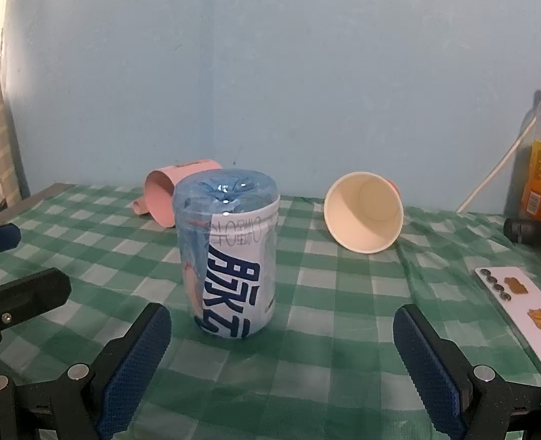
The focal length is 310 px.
Query: what is distance of the white phone at 534,320 to the camera
Options: 17.0 inches | 7.8 inches | 3.5 inches
Result: 7.8 inches
Query: How far apart, point to point, are pixel 200,376 and pixel 423,333?
Options: 19.6 inches | 5.8 inches | 36.0 inches | 10.7 inches
Result: 5.8 inches
Query: Checking: how far is the paper cup at 364,213 from my camera right now?
Options: 14.4 inches | 50.7 inches | 27.0 inches
Result: 14.4 inches
Query: Which is nearer in depth, pixel 202,121 or pixel 75,403?
Options: pixel 202,121 | pixel 75,403
Result: pixel 75,403
Query: What's the spatial distance between the paper cup at 364,213 and the white phone at 534,320?
Options: 9.1 inches | 19.7 inches | 4.2 inches
Result: 9.1 inches
